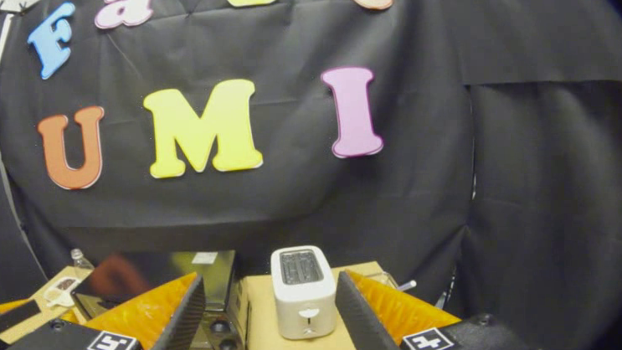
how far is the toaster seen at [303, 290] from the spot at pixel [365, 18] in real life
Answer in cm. Approximately 90.2 cm.
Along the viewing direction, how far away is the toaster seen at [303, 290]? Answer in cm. Maybe 46.5 cm.
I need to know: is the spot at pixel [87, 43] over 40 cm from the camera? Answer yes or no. Yes
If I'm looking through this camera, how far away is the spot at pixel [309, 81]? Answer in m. Maybe 0.765 m.
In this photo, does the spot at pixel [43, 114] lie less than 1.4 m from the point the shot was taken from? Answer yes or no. Yes
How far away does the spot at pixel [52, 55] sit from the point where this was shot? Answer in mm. About 527 mm from the camera.
